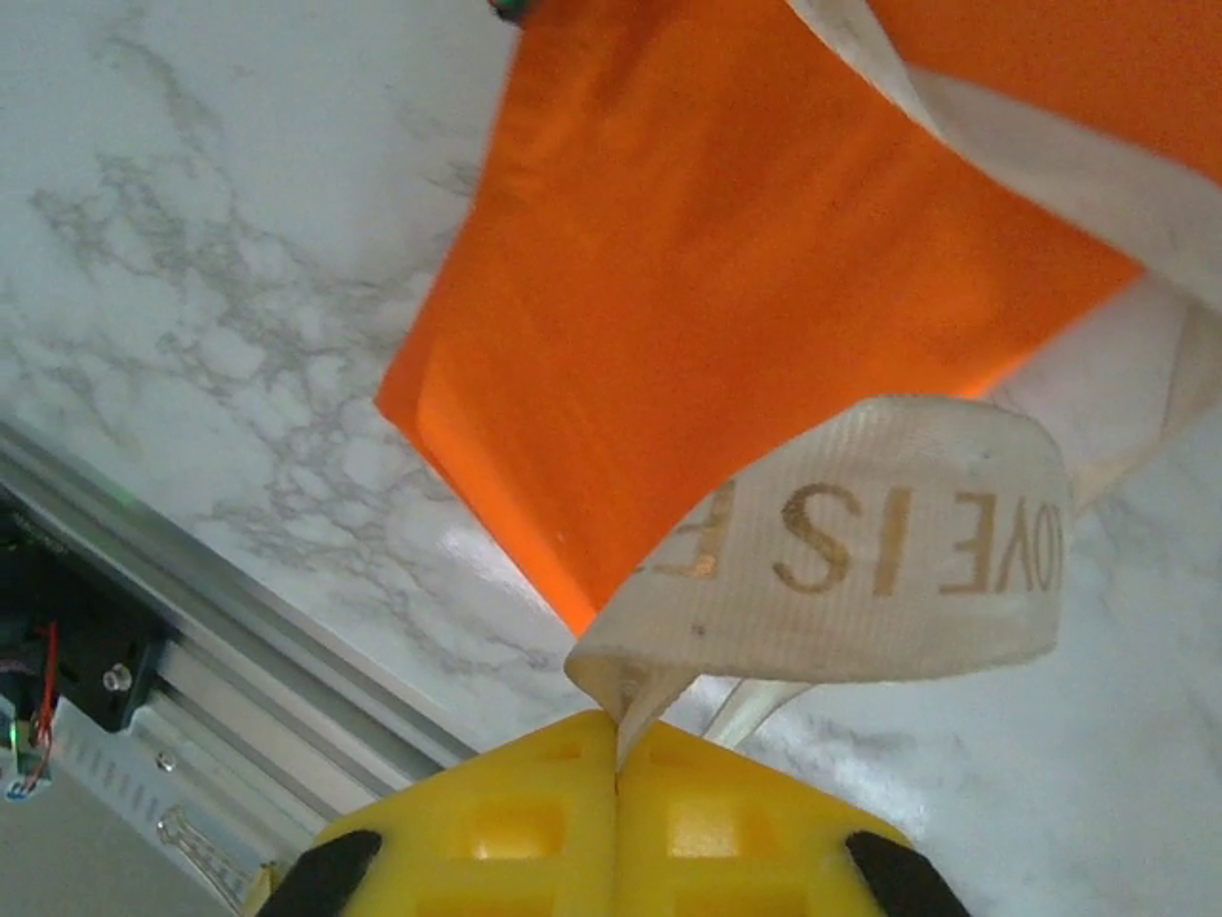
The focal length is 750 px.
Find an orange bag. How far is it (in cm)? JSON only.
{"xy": [715, 247], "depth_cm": 25.8}
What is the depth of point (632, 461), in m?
0.270
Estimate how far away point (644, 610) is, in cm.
8.0
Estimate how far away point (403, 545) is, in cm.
33.5
